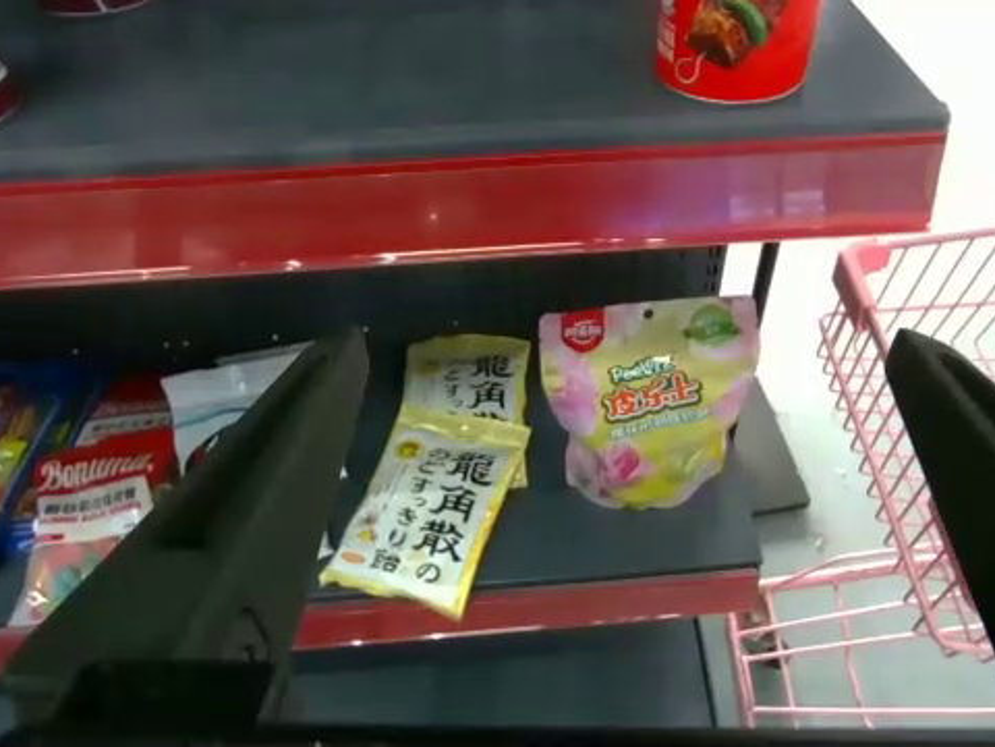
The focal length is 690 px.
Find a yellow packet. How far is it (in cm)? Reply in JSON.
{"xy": [419, 526], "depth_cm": 59.5}
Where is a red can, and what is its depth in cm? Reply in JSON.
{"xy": [732, 42], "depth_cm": 26.1}
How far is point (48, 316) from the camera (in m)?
0.700
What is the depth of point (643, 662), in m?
0.912
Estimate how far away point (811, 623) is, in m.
1.025
